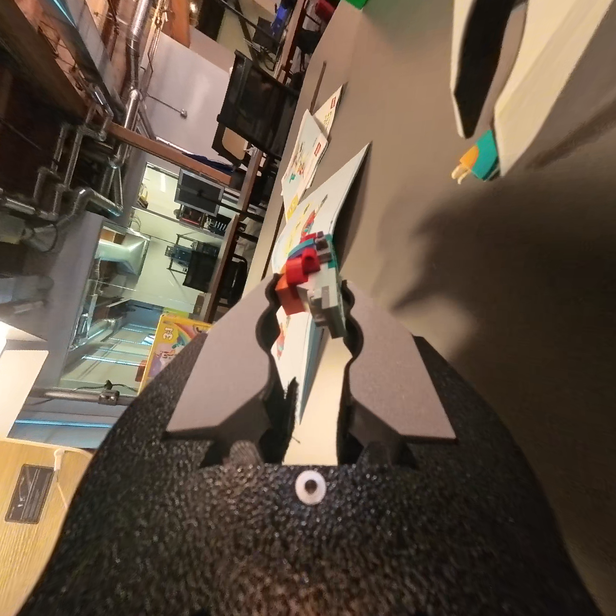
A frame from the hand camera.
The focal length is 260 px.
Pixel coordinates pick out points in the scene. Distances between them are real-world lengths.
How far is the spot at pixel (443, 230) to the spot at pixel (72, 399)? 81.3 cm
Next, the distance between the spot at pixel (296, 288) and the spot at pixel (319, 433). 11.7 cm
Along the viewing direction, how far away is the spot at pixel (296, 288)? 12.1 cm
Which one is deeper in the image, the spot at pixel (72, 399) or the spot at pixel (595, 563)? The spot at pixel (72, 399)
